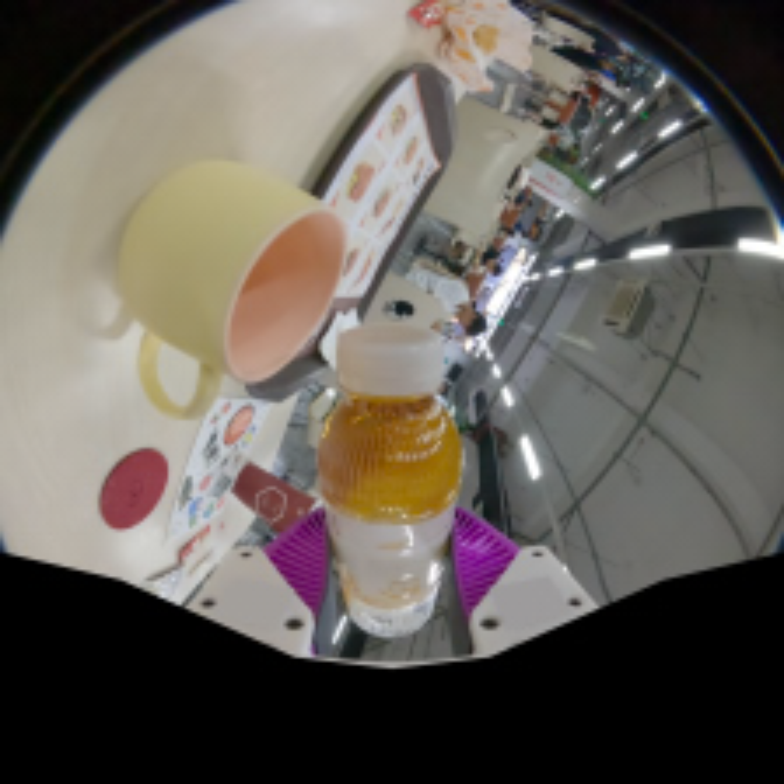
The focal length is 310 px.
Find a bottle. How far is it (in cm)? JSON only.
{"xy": [390, 456], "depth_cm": 9.2}
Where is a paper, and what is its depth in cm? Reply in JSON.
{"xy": [225, 435], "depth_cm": 30.9}
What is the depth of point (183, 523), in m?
0.286
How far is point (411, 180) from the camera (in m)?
0.358
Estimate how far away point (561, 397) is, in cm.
517.7
